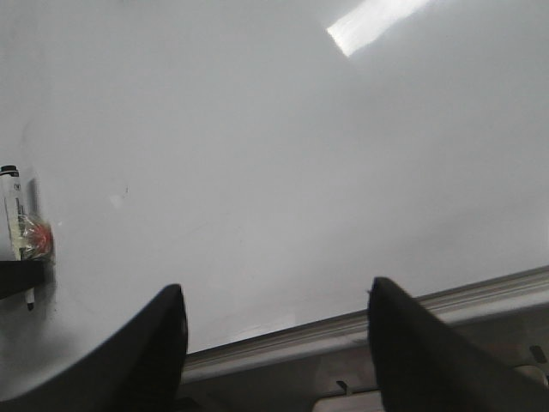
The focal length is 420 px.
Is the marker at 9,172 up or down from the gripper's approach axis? Move down.
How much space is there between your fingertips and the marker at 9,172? About 39.6cm straight-line.
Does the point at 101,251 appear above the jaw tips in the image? Yes.
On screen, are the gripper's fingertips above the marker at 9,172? No.
